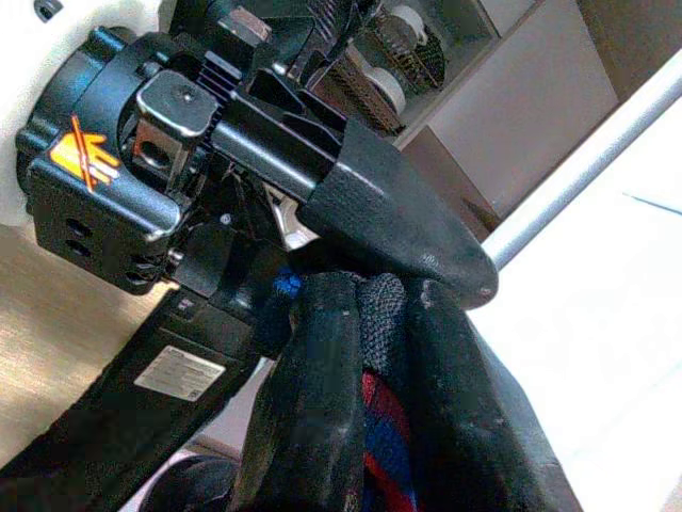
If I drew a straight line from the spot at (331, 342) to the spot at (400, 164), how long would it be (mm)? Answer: approx. 51 millimeters
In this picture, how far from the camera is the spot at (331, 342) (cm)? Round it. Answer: approx. 7 centimeters
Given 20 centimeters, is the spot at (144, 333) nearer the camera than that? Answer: no
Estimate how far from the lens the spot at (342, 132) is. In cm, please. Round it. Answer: approx. 9 centimeters
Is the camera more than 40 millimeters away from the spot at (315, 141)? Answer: yes
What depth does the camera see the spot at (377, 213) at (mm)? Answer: approx. 90 millimeters
